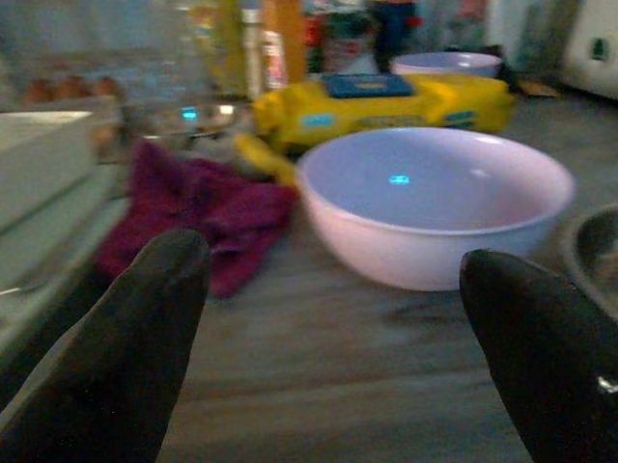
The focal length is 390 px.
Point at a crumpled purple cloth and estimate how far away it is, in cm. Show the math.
Position in the image: (194, 217)
Edges: (128, 209), (267, 251)
Apparent size = √((267 - 128)² + (251 - 209)²) = 145 px
Actual size ≈ 9.3 cm
Distance = focal length · actual size / apparent size = 390 · 9.3 / 145 = 25.0 cm
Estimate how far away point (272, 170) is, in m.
0.281
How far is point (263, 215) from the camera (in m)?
0.243
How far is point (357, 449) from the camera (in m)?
0.144
